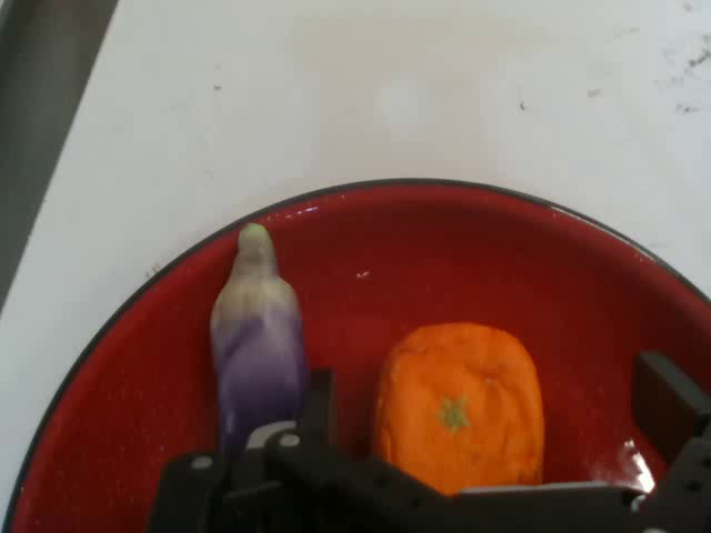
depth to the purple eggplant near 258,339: 21.3 centimeters
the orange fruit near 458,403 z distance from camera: 19.0 centimeters
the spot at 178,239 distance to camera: 27.3 centimeters
